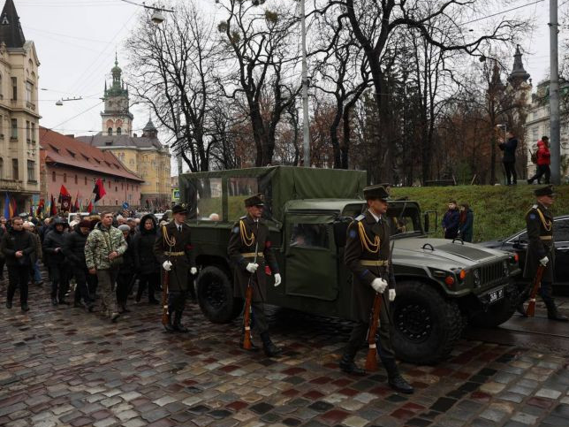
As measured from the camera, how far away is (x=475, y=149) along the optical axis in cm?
3981

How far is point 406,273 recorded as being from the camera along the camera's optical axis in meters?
6.17

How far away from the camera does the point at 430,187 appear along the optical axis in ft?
67.6

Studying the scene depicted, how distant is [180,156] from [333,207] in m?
24.4

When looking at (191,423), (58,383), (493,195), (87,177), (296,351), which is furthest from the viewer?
(87,177)

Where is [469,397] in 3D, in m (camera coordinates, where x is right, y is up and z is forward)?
(1.90, -1.89, 5.06)

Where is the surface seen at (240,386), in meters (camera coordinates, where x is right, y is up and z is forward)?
(-0.50, -1.96, 5.47)

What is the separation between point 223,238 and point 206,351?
2128mm

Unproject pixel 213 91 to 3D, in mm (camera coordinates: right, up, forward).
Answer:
(-4178, 7158, 28199)

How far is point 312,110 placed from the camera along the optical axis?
1324 inches

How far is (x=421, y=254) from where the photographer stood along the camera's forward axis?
20.9 ft

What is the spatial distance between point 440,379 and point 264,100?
33485mm

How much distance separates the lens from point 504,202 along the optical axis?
1680cm

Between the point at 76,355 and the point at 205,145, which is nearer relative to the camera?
the point at 76,355

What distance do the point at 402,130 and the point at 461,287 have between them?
3250 cm

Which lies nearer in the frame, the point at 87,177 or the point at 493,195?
the point at 493,195

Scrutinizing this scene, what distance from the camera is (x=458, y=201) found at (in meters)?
18.4

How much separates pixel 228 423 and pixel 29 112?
53.4m

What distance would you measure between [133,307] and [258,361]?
494 cm

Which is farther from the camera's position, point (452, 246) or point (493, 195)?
point (493, 195)

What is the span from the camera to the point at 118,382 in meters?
5.66

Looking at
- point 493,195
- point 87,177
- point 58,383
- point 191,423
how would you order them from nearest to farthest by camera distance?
point 191,423 → point 58,383 → point 493,195 → point 87,177

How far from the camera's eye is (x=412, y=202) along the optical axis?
7795 mm
